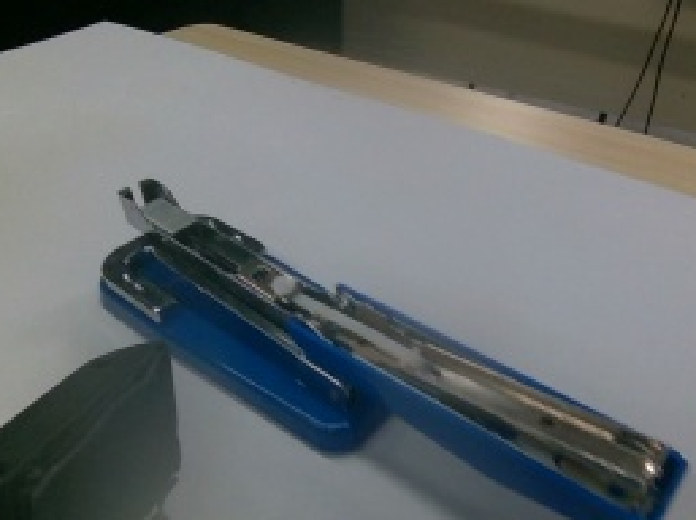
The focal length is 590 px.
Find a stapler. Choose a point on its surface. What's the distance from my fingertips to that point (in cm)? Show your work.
Where the fingertips would meet: at (438, 358), depth ≈ 11.2 cm
Stapler: at (361, 358), depth ≈ 16.8 cm
Ahead = object depth - fingertip depth = 16.8 - 11.2 = 5.6 cm
Right of the fingertips ≈ -1.7 cm
Down from the fingertips ≈ 0.3 cm
Total distance = √(ahead² + right² + down²) = √(5.6² + (-1.7)² + 0.3²) = 5.9 cm
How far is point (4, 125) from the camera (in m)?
0.359
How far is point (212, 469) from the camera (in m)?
0.178
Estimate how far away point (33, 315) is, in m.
0.231
